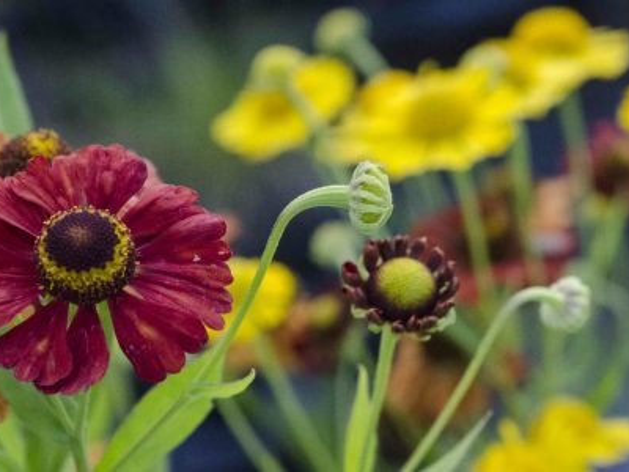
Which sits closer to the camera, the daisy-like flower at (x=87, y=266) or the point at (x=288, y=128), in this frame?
daisy-like flower at (x=87, y=266)

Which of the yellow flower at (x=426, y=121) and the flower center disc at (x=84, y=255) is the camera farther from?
yellow flower

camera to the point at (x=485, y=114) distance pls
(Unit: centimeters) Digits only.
56

